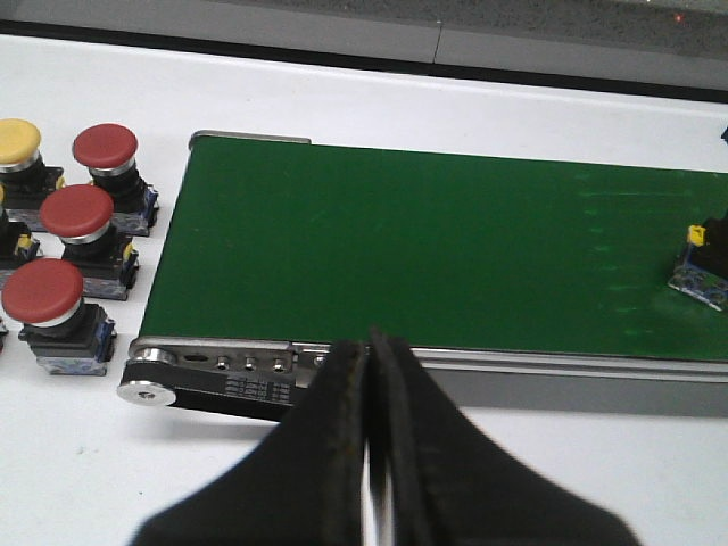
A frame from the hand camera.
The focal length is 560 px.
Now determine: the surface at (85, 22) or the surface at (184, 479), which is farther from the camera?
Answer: The surface at (85, 22).
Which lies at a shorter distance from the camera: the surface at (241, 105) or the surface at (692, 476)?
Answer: The surface at (692, 476).
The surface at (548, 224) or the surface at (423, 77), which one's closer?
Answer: The surface at (548, 224).
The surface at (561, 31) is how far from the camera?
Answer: 50.9 cm.
